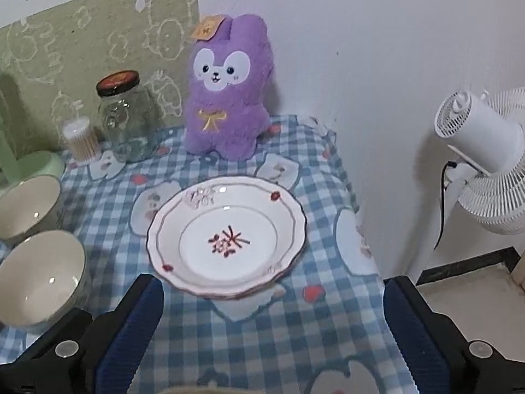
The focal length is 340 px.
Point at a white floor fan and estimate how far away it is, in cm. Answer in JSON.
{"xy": [516, 144], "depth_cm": 47.0}
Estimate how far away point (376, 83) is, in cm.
59.9
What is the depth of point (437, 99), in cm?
63.2
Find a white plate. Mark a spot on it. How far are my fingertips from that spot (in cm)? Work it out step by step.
Where the fingertips would meet: at (275, 284), depth ≈ 12.9 cm
White plate: at (228, 236), depth ≈ 39.1 cm
Forward = object depth - fingertip depth = 39.1 - 12.9 = 26.2 cm
Right of the fingertips ≈ -5.4 cm
Down from the fingertips ≈ 1.6 cm
Straight-line distance = sqrt(forward^2 + right^2 + down^2) = sqrt(26.2^2 + (-5.4)^2 + 1.6^2) = 26.8 cm
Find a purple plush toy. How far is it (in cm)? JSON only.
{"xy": [231, 65], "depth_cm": 45.7}
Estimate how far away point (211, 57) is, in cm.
46.2
